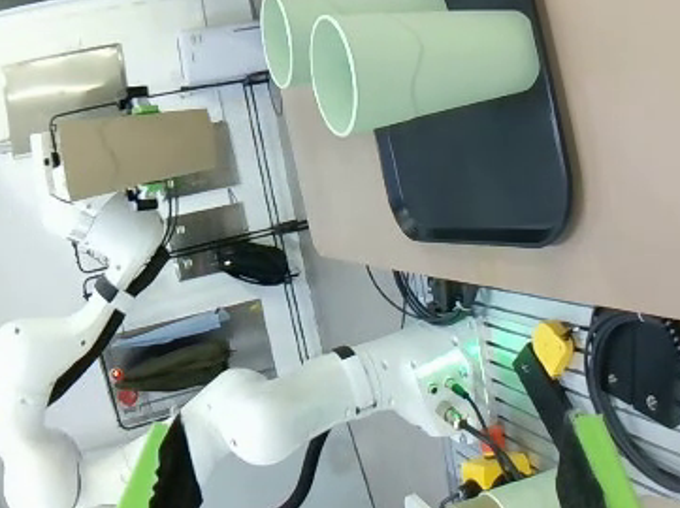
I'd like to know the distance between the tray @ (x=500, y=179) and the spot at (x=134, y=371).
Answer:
Roughly 3.76 m
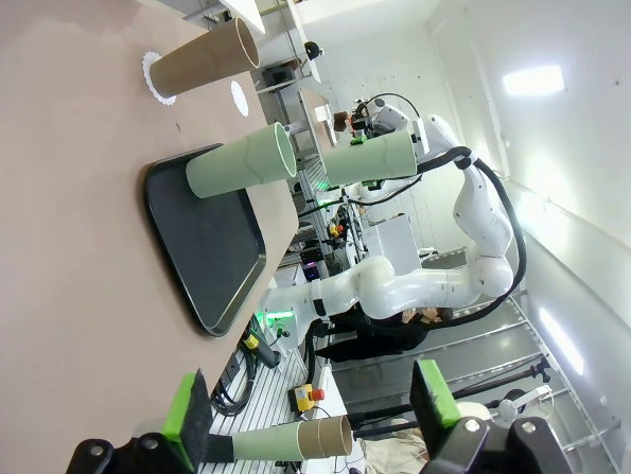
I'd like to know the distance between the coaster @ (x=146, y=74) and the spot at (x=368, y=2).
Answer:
Roughly 3.72 m
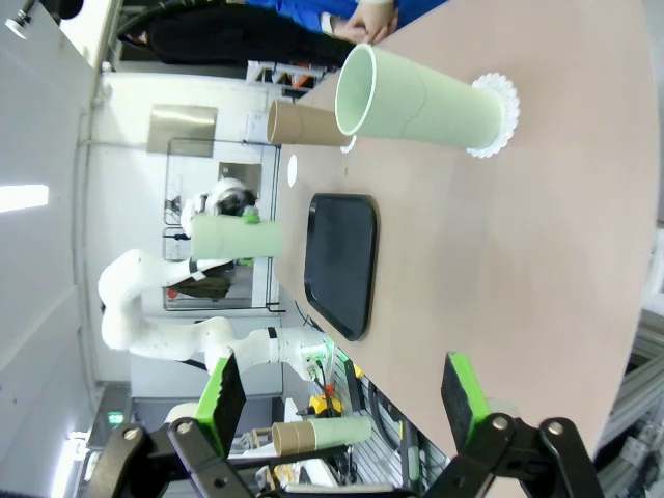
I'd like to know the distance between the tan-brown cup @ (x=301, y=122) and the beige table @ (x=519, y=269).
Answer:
Roughly 0.47 m
